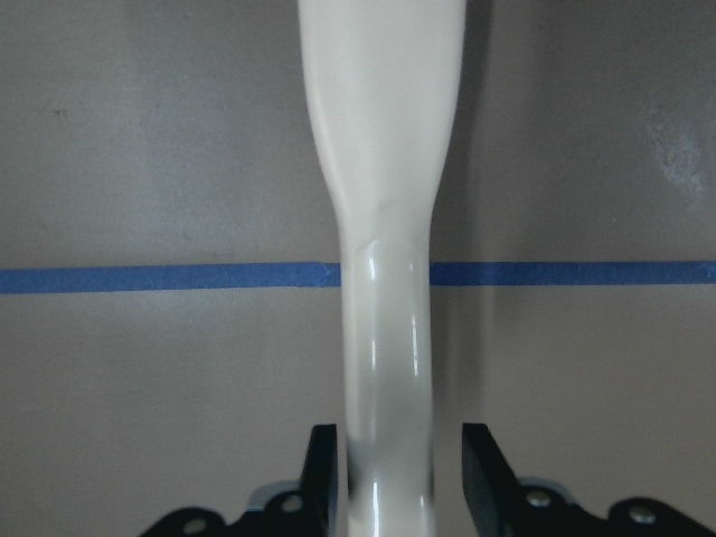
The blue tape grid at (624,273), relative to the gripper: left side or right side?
Right

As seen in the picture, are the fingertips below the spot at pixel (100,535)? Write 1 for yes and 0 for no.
0

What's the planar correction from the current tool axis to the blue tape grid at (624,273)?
0.091 m right / 0.051 m up

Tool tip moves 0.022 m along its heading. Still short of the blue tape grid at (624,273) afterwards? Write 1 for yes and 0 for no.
1

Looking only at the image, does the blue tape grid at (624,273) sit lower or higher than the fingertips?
Higher

